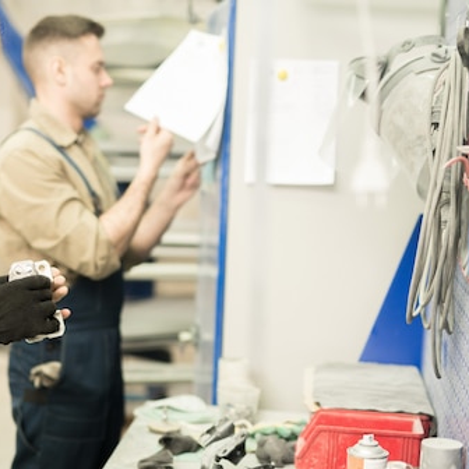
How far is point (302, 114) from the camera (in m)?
2.72
